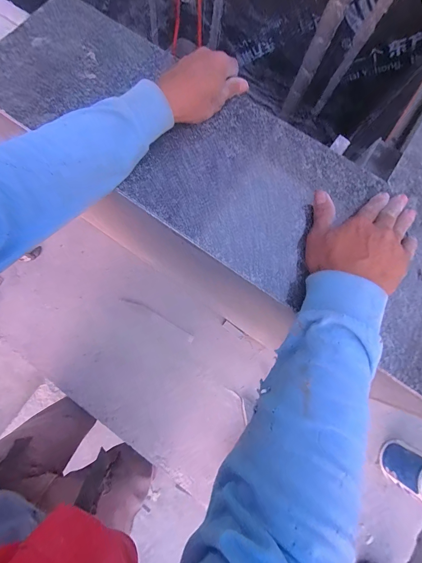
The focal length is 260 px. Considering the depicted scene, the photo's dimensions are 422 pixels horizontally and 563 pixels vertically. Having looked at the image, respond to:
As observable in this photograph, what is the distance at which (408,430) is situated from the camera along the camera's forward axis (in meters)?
0.734

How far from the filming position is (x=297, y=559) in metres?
0.190

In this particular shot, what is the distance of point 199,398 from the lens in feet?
2.322

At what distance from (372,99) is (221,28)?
93.8 centimetres

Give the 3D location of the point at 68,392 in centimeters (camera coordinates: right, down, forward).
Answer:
(-37.7, 29.0, 66.7)

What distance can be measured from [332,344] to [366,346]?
31mm

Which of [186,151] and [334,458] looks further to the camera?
[186,151]

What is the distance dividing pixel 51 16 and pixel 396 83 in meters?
1.552

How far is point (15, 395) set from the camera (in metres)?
1.195

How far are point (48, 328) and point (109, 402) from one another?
26.4 cm

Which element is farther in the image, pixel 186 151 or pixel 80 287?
pixel 80 287

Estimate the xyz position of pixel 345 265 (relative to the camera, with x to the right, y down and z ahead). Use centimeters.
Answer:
(13.5, -1.8, 27.2)

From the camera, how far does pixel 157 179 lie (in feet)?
1.034

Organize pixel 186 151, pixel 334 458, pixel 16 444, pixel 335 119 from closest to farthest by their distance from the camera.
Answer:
1. pixel 334 458
2. pixel 186 151
3. pixel 16 444
4. pixel 335 119

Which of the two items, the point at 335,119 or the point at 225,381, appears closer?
the point at 225,381

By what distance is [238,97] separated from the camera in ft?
1.153

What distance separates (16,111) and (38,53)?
3.97 inches

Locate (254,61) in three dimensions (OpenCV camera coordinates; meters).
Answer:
(0.260, -1.339, 1.499)

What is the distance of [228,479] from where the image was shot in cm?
26.0

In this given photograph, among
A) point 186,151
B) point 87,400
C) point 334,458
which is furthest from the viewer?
point 87,400

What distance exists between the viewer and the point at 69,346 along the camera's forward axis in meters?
0.689

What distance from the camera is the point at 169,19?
1.421m

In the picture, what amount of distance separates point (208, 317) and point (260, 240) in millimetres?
449
